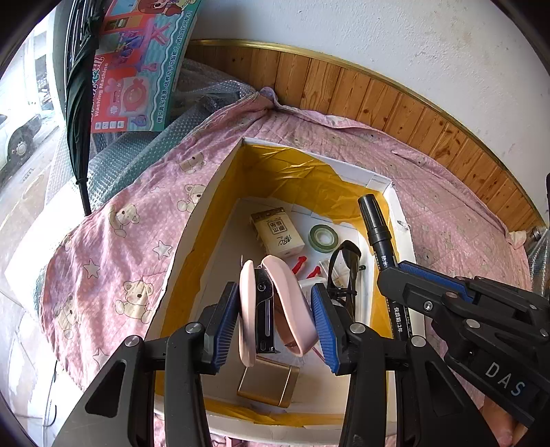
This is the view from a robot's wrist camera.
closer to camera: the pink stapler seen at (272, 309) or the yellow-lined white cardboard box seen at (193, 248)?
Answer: Closer: the pink stapler
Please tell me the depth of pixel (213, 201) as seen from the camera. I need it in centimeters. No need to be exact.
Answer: Around 23 cm.
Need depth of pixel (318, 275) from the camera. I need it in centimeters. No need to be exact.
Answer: Around 29 cm.
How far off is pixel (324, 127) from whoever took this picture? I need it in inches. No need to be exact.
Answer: Its depth is about 22 in.
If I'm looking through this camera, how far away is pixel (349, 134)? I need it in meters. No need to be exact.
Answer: I'd estimate 0.57 m.
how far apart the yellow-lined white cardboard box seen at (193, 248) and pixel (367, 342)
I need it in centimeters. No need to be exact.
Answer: I get 17 cm.
